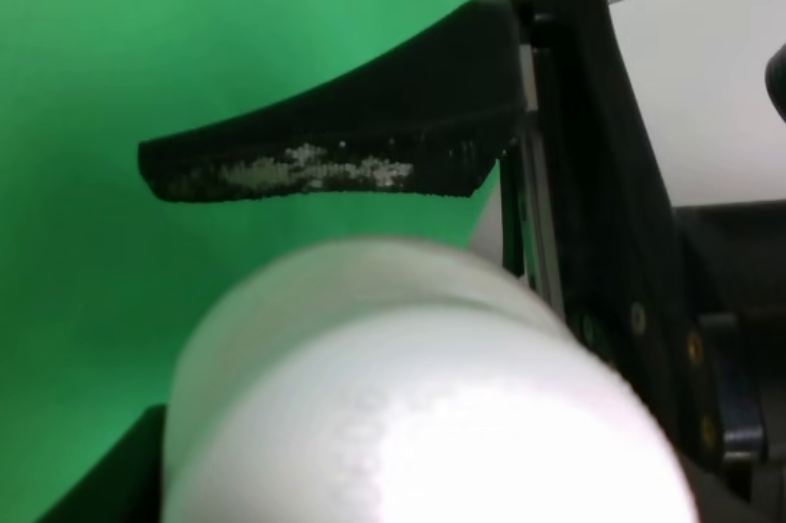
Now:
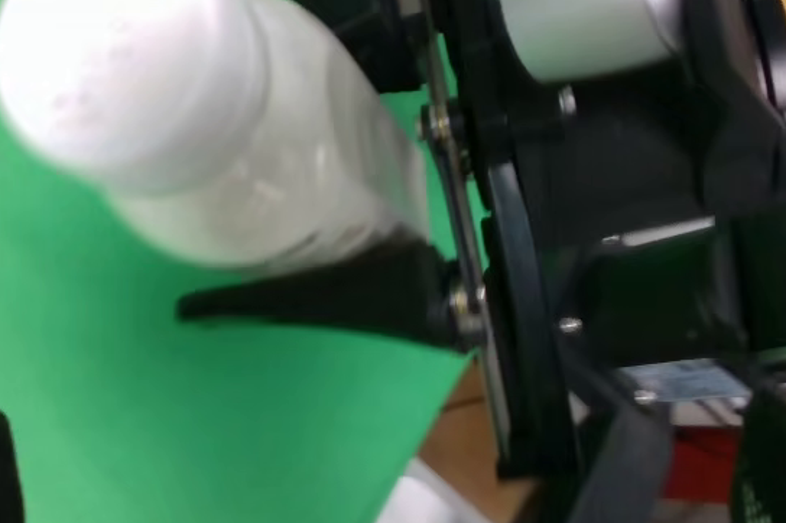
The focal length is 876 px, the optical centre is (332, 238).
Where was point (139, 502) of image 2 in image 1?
out of view
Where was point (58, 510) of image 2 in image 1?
out of view
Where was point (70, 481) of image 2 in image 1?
out of view
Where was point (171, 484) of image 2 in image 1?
out of view
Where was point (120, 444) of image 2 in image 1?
out of view
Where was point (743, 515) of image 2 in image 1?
on the gripper
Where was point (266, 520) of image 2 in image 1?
out of view
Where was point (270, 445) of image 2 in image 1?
out of view
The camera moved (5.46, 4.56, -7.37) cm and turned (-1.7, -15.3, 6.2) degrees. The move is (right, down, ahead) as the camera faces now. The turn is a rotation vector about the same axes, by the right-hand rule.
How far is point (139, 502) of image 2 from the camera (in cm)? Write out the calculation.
Same point in image 1: out of view, so can't triangulate
Depth: about 36.2 cm
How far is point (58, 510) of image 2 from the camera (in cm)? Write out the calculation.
Same point in image 1: out of view, so can't triangulate
Depth: about 34.5 cm
